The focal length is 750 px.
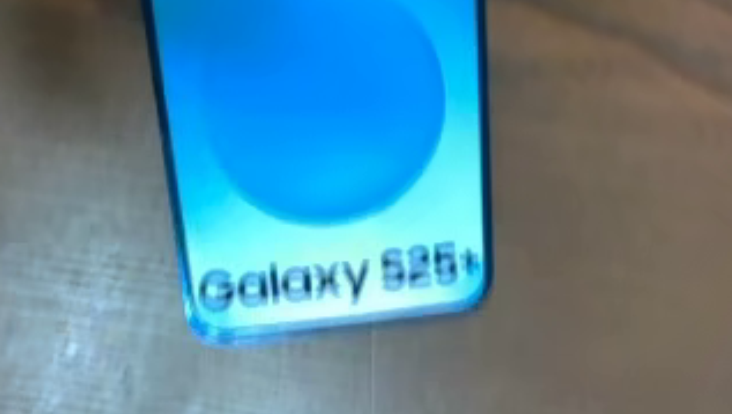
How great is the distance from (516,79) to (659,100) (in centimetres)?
3.7

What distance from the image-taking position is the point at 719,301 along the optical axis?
0.21 meters

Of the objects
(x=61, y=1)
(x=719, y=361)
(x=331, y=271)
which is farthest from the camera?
(x=719, y=361)

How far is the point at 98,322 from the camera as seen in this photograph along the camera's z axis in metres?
0.18

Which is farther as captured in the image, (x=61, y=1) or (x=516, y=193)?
(x=516, y=193)

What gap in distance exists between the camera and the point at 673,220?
205 millimetres

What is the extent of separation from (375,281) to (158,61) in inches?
2.86

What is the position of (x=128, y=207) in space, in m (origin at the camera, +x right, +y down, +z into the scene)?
(-0.058, 0.000, 0.175)

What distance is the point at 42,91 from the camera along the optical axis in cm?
16.4

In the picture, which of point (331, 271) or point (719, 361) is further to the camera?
point (719, 361)

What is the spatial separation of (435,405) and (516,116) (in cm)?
7.8

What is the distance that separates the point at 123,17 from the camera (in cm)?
16.4

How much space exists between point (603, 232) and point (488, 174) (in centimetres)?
3.9

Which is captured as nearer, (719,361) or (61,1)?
(61,1)

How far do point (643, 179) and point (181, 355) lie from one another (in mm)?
124

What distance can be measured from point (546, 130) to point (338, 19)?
0.06m

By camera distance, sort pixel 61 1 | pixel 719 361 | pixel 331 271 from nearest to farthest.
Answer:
pixel 61 1
pixel 331 271
pixel 719 361

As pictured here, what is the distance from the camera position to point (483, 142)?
0.594 feet

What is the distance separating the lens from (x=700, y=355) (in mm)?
217

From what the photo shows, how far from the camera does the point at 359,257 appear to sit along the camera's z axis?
0.18 meters

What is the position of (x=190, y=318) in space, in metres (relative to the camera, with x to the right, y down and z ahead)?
(-0.043, 0.027, 0.178)

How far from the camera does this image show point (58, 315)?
0.18 meters

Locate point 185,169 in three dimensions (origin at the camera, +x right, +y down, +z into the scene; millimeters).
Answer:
(-41, -8, 168)
